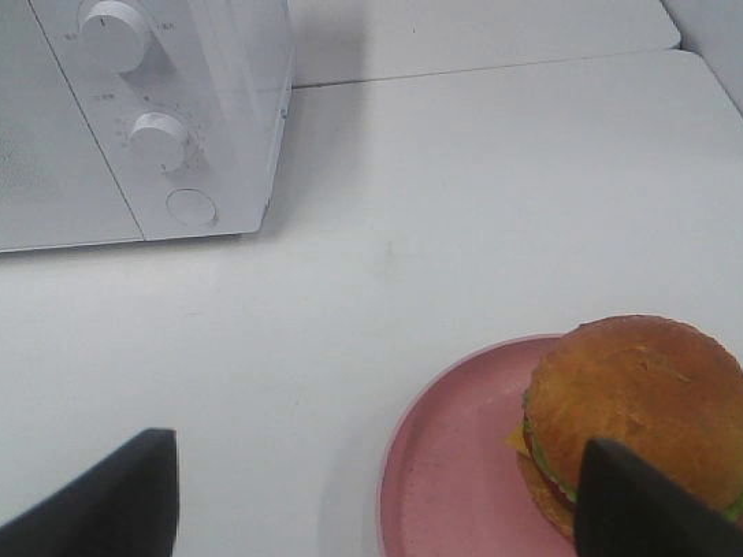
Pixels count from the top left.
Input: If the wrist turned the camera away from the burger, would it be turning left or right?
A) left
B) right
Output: A) left
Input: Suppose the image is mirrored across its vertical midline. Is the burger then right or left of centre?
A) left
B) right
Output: A) left
